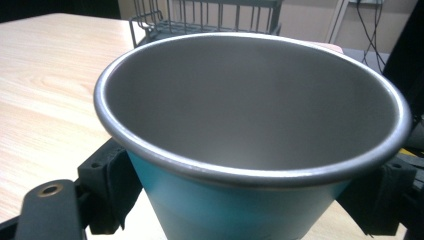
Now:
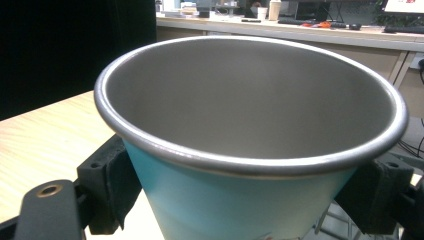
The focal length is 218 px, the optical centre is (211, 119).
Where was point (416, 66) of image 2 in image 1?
[354, 0]
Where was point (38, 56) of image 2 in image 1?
out of view
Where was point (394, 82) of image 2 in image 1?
[337, 20]
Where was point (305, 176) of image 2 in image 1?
on the gripper
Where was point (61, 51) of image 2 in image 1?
out of view
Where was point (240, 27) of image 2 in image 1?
out of view
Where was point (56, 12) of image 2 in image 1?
out of view
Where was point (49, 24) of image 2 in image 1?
out of view
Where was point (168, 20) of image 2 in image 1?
out of view
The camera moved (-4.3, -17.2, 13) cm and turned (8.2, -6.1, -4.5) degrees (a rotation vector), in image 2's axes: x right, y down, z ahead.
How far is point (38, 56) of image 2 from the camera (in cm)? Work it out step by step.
Same point in image 1: out of view, so can't triangulate
Estimated depth ≈ 88.6 cm
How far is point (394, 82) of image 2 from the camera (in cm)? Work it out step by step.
Same point in image 1: (337, 20)
Lens distortion: small
With the camera's turn undone = (337, 20) rotated by (-8.2, 6.1, 4.5) degrees = (369, 61)
Parallax in x = 369 - 394 = -25 px
Pixels from centre = 369 - 211 = 158 px
Depth = (focal length · move right - pixels from centre · move ahead) / parallax = (218 · (-4.3) - 158 · 13) / (-25) = (-937.4 - 2054) / (-25) = -2991.4 / (-25) = 119.7 cm
